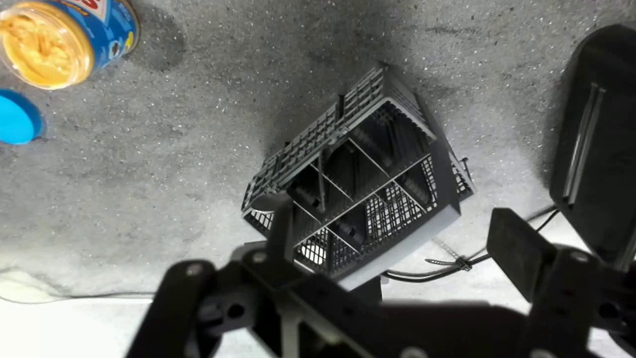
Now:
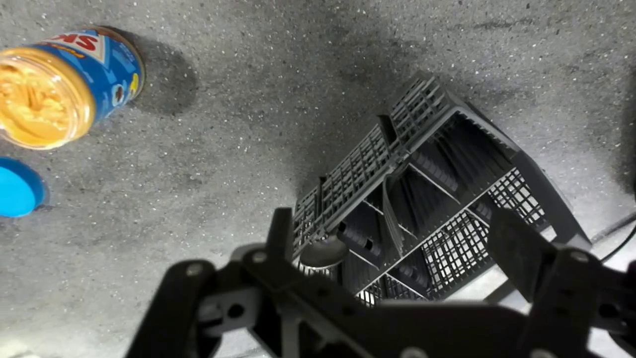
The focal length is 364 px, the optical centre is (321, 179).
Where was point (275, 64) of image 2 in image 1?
[254, 39]
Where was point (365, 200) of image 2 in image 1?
[312, 164]
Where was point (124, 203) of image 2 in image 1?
[112, 143]
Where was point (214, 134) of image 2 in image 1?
[197, 92]
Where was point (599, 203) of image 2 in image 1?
[521, 193]
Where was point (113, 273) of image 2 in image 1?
[98, 204]
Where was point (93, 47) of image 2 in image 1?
[96, 6]
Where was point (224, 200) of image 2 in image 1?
[201, 152]
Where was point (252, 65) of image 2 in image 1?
[234, 37]
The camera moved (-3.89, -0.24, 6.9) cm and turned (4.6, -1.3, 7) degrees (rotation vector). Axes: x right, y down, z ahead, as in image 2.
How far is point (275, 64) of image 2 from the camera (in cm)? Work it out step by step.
Same point in image 1: (254, 39)
Lens distortion: small
Corrected for the turn = (254, 39) rotated by (-4.6, 1.3, -7) degrees = (250, 80)
Shift in x = 250 - 275 = -25 px
Pixels from centre = 250 - 321 = -71 px
Depth = (focal length * move right - pixels from centre * move ahead) / shift = (364 * (-3.89) - (-71) * 6.9) / (-25) = (-1415.96 - (-489.9)) / (-25) = -926.06 / (-25) = 37.0 cm
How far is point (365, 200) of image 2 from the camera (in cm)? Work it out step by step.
Same point in image 1: (312, 164)
Lens distortion: small
Corrected for the turn = (312, 164) rotated by (-4.6, 1.3, -7) degrees = (320, 194)
Shift in x = 320 - 365 = -45 px
Pixels from centre = 320 - 321 = -1 px
Depth = (focal length * move right - pixels from centre * move ahead) / shift = (364 * (-3.89) - (-1) * 6.9) / (-45) = (-1415.96 - (-6.9)) / (-45) = -1409.06 / (-45) = 31.3 cm
